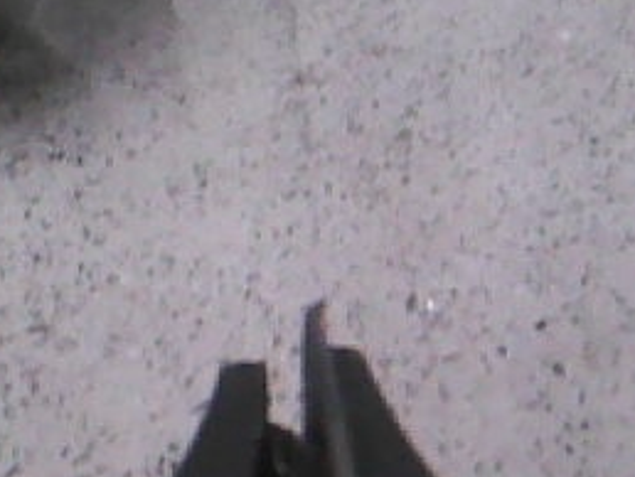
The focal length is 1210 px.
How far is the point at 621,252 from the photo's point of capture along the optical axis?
0.234 metres

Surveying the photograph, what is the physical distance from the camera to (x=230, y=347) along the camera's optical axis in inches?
8.68

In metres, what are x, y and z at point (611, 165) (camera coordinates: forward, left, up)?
(0.257, -0.062, 0.015)

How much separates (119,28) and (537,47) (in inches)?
4.40

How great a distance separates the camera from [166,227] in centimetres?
25.0

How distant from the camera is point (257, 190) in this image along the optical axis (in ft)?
0.848

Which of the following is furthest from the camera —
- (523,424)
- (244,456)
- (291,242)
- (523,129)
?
(523,129)

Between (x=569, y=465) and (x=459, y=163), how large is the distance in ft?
0.278

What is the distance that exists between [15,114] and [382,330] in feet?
0.390

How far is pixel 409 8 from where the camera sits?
32.2 cm

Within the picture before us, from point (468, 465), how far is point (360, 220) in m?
0.067

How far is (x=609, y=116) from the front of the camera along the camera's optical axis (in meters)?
0.272

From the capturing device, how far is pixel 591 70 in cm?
28.9

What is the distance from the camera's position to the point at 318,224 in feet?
0.812

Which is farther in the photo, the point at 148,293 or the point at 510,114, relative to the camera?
the point at 510,114

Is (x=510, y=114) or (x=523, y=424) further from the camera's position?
(x=510, y=114)

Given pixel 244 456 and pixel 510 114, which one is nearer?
pixel 244 456

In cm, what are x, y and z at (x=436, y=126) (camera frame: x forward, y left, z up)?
(27.4, -2.7, 2.5)

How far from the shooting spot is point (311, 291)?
231mm

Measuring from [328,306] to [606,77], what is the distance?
0.331 feet

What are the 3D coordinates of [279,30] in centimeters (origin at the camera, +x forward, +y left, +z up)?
(31.7, 1.0, 5.5)

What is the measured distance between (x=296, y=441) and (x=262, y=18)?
0.761 ft

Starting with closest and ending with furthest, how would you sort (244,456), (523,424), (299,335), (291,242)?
1. (244,456)
2. (523,424)
3. (299,335)
4. (291,242)
